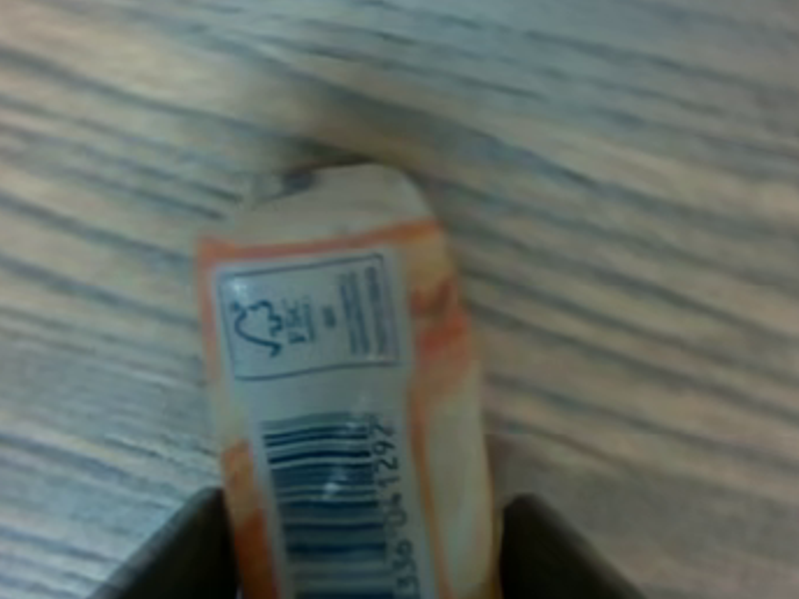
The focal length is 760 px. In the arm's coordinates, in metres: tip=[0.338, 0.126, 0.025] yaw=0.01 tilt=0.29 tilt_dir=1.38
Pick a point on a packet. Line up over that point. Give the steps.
Packet: at (344, 370)
Going straight down, the gripper lands at: (375, 531)
Offset right in the picture ≈ -0.005 m
Offset up in the picture ≈ 0.026 m
Picture right, in the arm's axes = (cos(yaw), sin(yaw)) = (cos(0.01), sin(0.01)) = (1.000, 0.010)
Picture up, in the arm's axes = (-sin(yaw), cos(yaw)) = (-0.010, 1.000)
Move = offset right * picture right + offset up * picture up = -0.005 * (1.000, 0.010) + 0.026 * (-0.010, 1.000) = (-0.005, 0.026) m
Target = tip + move = (0.338, 0.126) + (-0.005, 0.026) = (0.333, 0.152) m
Length of the move = sqrt((-0.005)^2 + 0.026^2) = 0.026 m
Already lined up (within 0.02 m)? 0.026 >= 0.02, so no
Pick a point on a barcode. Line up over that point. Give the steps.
Barcode: at (328, 451)
Going straight down, the gripper lands at: (375, 531)
Offset right in the picture ≈ -0.006 m
Offset up in the picture ≈ 0.018 m
Picture right, in the arm's axes = (cos(yaw), sin(yaw)) = (cos(0.01), sin(0.01)) = (1.000, 0.010)
Picture up, in the arm's axes = (-sin(yaw), cos(yaw)) = (-0.010, 1.000)
Move = offset right * picture right + offset up * picture up = -0.006 * (1.000, 0.010) + 0.018 * (-0.010, 1.000) = (-0.006, 0.018) m
Target = tip + move = (0.338, 0.126) + (-0.006, 0.018) = (0.332, 0.144) m
Length of the move = sqrt((-0.006)^2 + 0.018^2) = 0.019 m
Already lined up (within 0.02 m)? 0.019 < 0.02, so yes
